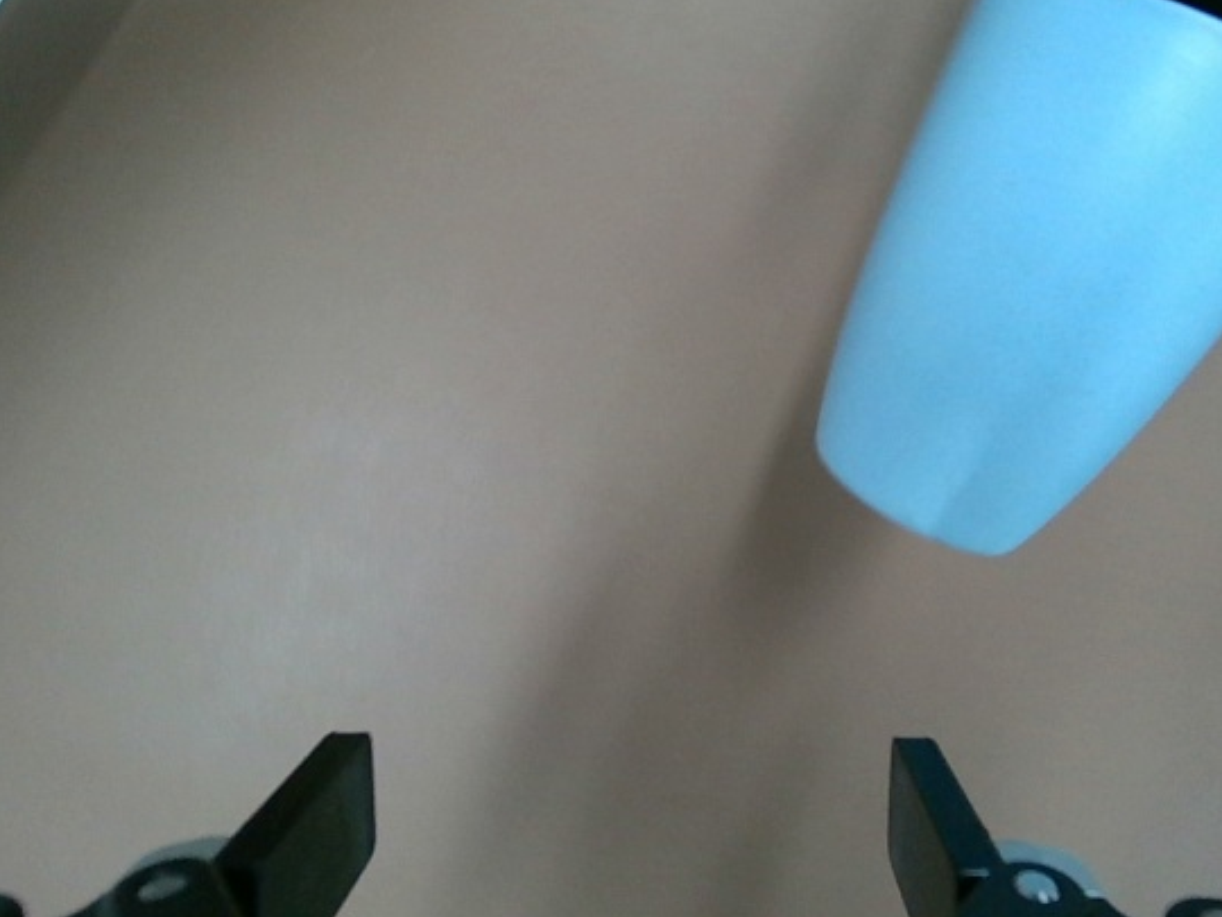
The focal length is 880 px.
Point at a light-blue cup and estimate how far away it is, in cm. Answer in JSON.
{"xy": [1123, 157], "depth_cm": 22.8}
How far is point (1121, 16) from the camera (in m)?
0.225
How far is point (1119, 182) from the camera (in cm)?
23.0
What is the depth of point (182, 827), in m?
0.423
